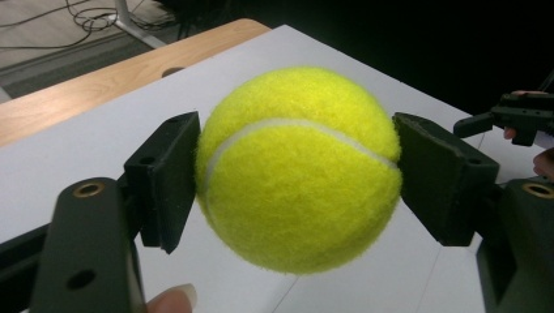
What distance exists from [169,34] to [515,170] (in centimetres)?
192.3

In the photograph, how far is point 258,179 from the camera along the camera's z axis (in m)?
0.08

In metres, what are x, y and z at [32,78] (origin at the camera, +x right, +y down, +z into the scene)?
(-1.193, -0.380, 1.369)

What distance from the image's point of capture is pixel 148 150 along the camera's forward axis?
0.08 m

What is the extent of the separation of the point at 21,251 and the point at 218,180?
49 millimetres

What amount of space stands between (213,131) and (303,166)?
32 millimetres

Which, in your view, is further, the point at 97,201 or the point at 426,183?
the point at 426,183

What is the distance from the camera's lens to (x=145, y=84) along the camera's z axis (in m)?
0.41

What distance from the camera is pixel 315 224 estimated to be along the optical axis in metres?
0.08

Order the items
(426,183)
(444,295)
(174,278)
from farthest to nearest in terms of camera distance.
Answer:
1. (444,295)
2. (174,278)
3. (426,183)

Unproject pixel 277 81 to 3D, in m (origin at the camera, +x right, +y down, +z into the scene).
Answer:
(0.000, -0.024, 0.090)

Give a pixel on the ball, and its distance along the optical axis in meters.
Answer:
(297, 164), 0.080 meters

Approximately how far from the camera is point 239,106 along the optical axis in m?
0.09

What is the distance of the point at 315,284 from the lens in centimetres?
23.7

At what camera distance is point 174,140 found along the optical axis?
0.09 meters

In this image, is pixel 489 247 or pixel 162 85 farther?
pixel 162 85

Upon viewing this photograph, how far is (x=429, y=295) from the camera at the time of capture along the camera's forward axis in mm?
247

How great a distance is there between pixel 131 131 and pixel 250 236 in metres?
0.28
